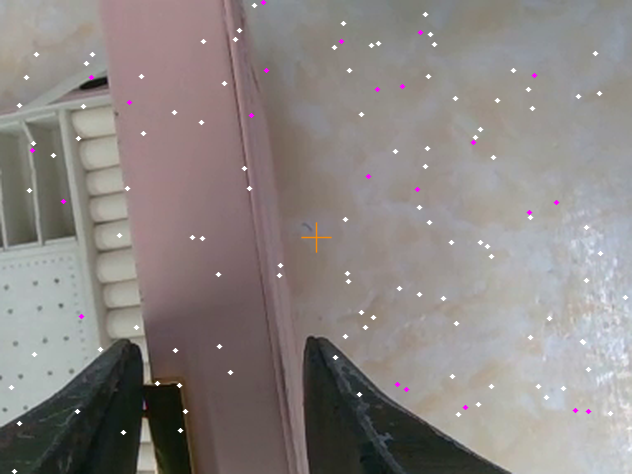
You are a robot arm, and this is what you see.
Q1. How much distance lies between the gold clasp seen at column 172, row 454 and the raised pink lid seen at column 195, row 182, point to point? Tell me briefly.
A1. approx 56 mm

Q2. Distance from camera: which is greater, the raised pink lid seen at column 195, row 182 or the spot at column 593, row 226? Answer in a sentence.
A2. I think the spot at column 593, row 226.

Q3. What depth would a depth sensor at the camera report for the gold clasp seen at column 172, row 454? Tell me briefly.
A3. Depth: 143 mm.

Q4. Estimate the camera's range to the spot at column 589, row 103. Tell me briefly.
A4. About 363 mm from the camera.

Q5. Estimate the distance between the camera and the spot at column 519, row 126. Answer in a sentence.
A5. The camera is 368 mm from the spot at column 519, row 126.

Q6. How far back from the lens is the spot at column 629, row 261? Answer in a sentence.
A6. Its depth is about 364 mm.

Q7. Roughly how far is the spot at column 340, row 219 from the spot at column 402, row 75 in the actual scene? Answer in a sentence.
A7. They're about 80 mm apart.

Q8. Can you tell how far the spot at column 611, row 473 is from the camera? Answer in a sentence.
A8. The camera is 370 mm from the spot at column 611, row 473.

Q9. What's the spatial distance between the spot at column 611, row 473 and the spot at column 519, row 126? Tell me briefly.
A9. ~179 mm

